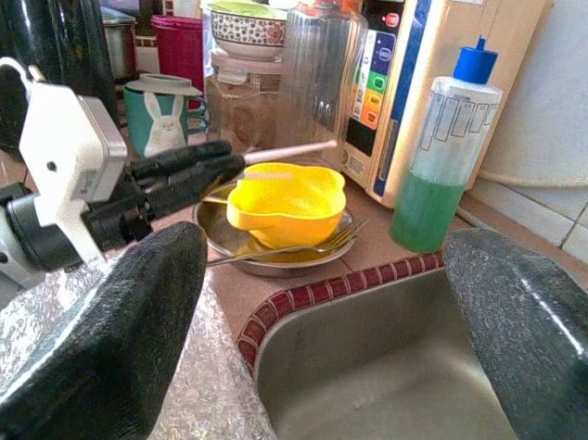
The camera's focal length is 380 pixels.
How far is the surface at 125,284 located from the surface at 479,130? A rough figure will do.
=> That's roughly 34 cm.
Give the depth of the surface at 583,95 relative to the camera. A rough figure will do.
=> Looks like 40 cm.
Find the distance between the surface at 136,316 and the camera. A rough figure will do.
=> Around 6 cm.
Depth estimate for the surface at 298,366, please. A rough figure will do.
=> 36 cm, roughly.
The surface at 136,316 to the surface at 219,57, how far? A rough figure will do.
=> They're about 47 cm apart.
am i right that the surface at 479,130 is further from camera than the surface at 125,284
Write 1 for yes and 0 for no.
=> 1
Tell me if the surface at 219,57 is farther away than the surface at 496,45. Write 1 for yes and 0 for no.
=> 1
